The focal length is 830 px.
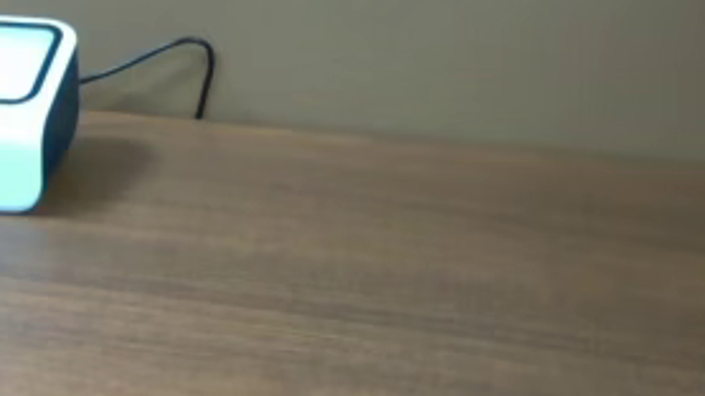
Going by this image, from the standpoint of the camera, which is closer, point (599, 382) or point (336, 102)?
point (599, 382)

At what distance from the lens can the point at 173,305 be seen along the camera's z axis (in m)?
0.421

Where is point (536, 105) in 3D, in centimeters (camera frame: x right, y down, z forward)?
(13.4, -6.9, 61.8)

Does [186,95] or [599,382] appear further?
[186,95]

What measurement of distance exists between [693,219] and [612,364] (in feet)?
0.585

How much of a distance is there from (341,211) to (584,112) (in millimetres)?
215

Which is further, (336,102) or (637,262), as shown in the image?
(336,102)

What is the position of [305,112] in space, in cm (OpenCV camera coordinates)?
(-3.7, -6.6, 63.1)

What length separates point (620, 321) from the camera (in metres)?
0.446

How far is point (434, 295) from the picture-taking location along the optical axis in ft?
1.480

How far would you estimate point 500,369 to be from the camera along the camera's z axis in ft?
1.315

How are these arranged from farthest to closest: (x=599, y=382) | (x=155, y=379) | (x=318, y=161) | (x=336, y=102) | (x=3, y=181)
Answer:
(x=336, y=102) → (x=318, y=161) → (x=3, y=181) → (x=599, y=382) → (x=155, y=379)

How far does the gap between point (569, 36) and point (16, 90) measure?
37.6cm

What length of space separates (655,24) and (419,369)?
0.329 m

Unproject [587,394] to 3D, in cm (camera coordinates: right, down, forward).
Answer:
(10.7, 9.0, 39.2)

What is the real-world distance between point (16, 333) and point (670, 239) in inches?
15.09

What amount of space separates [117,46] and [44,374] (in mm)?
316

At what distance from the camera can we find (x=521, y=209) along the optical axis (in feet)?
1.784

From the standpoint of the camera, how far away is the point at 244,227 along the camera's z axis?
0.495 meters

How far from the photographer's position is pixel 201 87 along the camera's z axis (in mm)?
625

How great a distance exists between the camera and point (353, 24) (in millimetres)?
594

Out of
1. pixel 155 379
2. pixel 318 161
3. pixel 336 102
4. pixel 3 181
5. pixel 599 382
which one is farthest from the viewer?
pixel 336 102

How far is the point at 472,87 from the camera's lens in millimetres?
614
